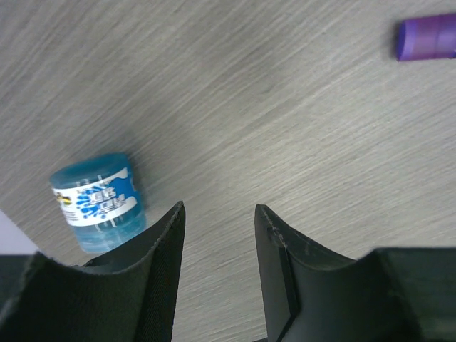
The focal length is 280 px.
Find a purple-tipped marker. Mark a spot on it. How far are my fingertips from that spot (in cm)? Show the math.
Where the fingertips would meet: pixel (222, 206), depth ≈ 14.9 cm
Purple-tipped marker: pixel (426, 38), depth ≈ 17.6 cm
Ahead = object depth - fingertip depth = 17.6 - 14.9 = 2.7 cm
Right of the fingertips ≈ 12.9 cm
Down from the fingertips ≈ -10.3 cm
Total distance = √(ahead² + right² + down²) = √(2.7² + 12.9² + (-10.3)²) = 16.7 cm
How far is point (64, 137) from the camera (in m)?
0.276
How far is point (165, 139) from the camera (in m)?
0.257
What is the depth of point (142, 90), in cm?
24.2
